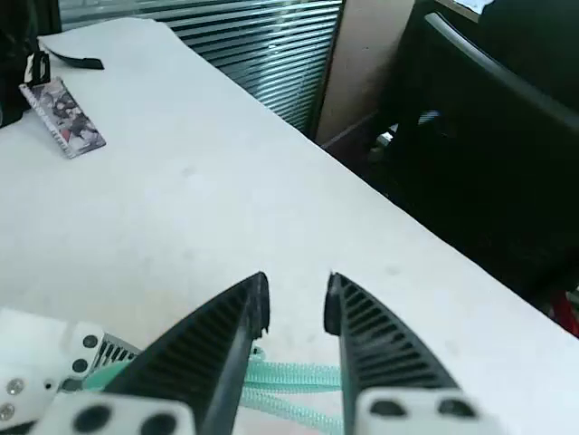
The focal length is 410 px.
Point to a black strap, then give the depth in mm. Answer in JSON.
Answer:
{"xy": [76, 61], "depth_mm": 605}

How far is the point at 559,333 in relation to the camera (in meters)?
0.52

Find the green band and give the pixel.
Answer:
[290,376]

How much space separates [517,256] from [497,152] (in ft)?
0.81

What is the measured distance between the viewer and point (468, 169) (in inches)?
27.62

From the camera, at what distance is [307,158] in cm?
62.7

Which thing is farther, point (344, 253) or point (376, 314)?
point (344, 253)

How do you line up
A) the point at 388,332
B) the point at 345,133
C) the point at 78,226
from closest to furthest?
the point at 388,332
the point at 78,226
the point at 345,133

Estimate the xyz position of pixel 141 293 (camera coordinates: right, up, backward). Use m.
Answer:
(-0.158, -0.075, -0.410)

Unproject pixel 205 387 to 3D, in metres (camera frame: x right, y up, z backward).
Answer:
(-0.020, -0.036, -0.086)

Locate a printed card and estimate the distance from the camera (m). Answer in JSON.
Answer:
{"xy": [69, 118], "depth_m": 0.500}

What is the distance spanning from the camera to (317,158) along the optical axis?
634mm

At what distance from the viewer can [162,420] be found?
0.237ft

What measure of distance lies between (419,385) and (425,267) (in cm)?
47.6

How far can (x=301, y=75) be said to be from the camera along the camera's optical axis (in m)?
1.35

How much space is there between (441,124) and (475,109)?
0.08 meters

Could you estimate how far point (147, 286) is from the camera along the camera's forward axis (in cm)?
41.7

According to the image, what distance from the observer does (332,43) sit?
4.426ft

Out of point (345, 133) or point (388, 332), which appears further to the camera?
point (345, 133)

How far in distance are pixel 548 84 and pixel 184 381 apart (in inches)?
31.49
